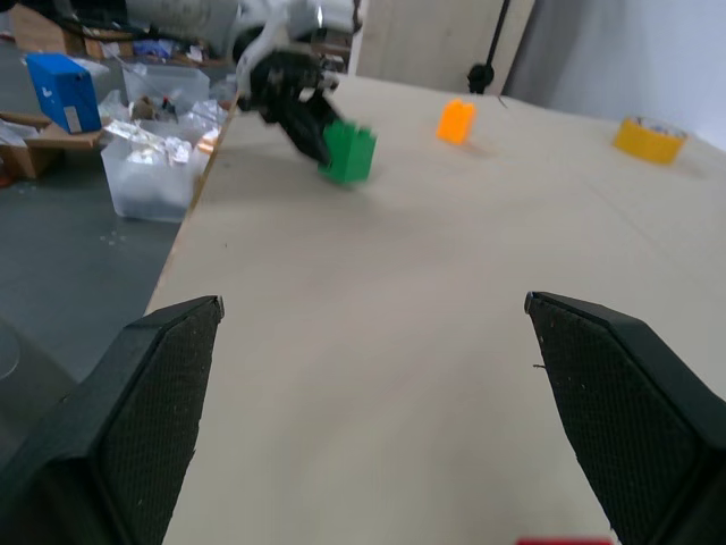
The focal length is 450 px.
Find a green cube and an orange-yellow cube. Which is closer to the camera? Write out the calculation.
Green cube: at (352, 144), depth ≈ 35.2 cm
Orange-yellow cube: at (457, 119), depth ≈ 52.7 cm
Depths: 35.2 < 52.7
Closer to the camera: green cube
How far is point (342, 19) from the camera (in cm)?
33.8
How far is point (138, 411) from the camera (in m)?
0.062
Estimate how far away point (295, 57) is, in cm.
35.5
